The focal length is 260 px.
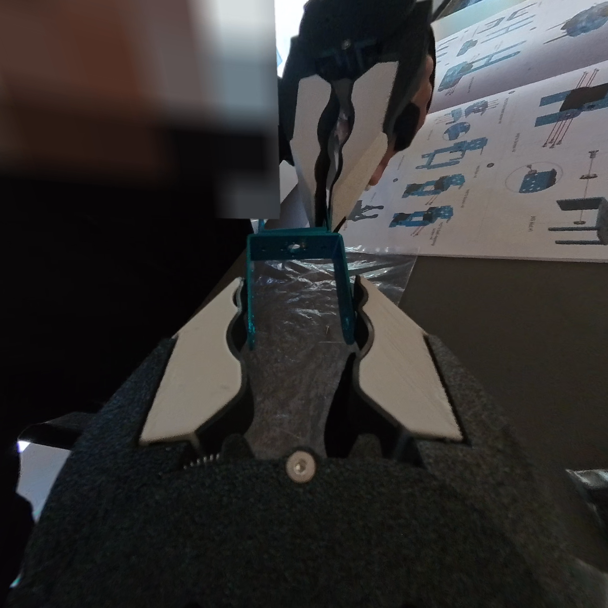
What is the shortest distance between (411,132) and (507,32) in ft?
0.995

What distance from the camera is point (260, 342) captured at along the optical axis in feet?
0.836

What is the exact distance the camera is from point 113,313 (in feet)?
0.934

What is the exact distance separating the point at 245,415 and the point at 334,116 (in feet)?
0.626

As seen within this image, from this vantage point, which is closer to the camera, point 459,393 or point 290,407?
point 459,393

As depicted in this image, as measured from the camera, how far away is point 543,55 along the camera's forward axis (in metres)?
0.247

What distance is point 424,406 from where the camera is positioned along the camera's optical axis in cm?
6.7

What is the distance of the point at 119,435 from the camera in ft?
0.200

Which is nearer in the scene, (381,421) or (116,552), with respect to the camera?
(116,552)

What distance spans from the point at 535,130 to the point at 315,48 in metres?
0.199

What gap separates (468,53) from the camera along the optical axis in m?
0.323

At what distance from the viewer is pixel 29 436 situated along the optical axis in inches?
19.23

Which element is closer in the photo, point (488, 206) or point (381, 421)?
point (381, 421)

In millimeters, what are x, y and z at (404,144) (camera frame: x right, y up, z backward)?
(70, 111, -177)

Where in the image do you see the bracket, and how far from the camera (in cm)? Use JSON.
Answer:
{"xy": [342, 289], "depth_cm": 15.0}

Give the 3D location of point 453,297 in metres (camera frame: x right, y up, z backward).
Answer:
(0.107, 0.004, -0.183)

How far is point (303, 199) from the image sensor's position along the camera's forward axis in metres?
0.171

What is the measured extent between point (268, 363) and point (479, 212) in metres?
0.220
